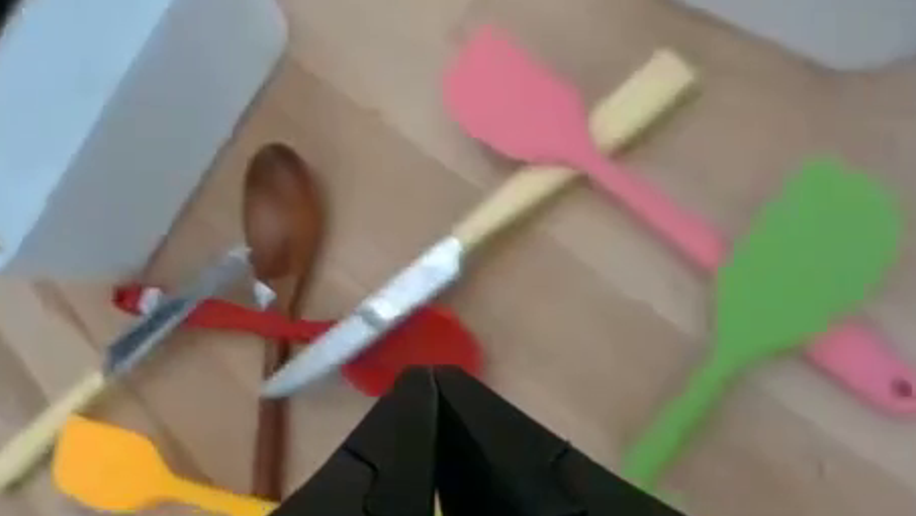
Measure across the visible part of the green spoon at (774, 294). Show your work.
Physical size ≈ 12.4 cm
Endpoints: (627, 453), (878, 184)
Size in pixels = √((878 − 627)² + (453 − 184)²) = 368 px
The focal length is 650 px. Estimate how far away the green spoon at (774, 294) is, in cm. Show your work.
Depth = focal length × physical size ÷ size in pixels = 650 × 12.4 ÷ 368 = 21.9 cm
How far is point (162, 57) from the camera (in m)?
0.289
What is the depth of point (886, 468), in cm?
21.4
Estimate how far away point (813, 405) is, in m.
0.226
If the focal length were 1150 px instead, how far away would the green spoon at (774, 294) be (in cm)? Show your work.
Depth = focal length × physical size ÷ size in pixels = 1150 × 12.4 ÷ 368 = 38.8 cm
